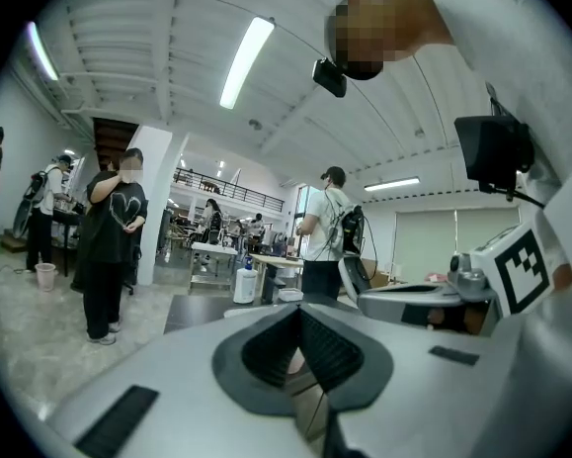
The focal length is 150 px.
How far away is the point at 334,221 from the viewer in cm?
107.6

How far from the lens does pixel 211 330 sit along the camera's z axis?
0.219 feet

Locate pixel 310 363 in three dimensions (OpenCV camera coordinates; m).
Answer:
(0.015, 0.093, 0.081)

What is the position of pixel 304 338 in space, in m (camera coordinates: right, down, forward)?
(0.012, 0.078, 0.090)

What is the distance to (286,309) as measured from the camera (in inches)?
3.71

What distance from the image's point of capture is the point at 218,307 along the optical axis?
489mm

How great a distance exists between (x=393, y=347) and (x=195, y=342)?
9.1 cm

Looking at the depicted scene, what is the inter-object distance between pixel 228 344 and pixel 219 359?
10 millimetres

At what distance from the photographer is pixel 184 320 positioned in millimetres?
363

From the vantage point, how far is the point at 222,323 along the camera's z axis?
7.4 cm

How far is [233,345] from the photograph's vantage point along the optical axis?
0.057 m

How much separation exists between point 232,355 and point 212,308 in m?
0.535

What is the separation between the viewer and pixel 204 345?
5.4 cm

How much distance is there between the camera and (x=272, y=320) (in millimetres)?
81

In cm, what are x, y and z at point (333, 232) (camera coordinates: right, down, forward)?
(35.0, 2.9, 106.4)
